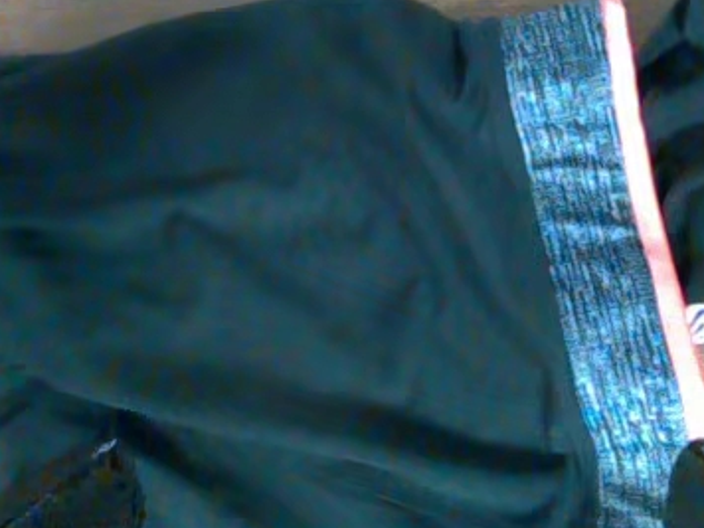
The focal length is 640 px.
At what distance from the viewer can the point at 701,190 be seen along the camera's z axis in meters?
0.214

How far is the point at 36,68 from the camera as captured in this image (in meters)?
0.337

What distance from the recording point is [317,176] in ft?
0.917

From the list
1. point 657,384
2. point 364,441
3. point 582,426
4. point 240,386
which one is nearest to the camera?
point 657,384

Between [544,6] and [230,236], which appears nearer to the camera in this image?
[544,6]

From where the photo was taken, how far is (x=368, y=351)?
270mm

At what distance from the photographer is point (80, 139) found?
32.1cm

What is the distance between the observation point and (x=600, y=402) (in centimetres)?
22.1

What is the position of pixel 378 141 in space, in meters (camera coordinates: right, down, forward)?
(0.012, -0.052, 0.271)

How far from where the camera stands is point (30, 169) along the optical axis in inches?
13.03

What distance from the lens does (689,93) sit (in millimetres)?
211

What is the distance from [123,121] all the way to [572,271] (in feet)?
0.719

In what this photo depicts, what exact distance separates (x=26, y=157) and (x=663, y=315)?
0.303 metres

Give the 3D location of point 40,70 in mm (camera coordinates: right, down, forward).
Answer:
(-156, -98, 331)

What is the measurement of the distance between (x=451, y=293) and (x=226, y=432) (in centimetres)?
11.3

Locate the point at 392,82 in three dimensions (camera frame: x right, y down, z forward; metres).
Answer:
(0.017, -0.076, 0.267)

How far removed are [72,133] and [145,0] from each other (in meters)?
0.079

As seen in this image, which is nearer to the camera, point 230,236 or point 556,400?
point 556,400

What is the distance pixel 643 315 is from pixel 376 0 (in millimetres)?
166

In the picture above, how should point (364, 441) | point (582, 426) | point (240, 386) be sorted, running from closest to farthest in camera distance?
point (582, 426), point (364, 441), point (240, 386)

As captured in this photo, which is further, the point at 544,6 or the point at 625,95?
the point at 544,6

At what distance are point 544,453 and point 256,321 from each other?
0.132m

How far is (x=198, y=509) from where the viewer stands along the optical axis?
29.2cm
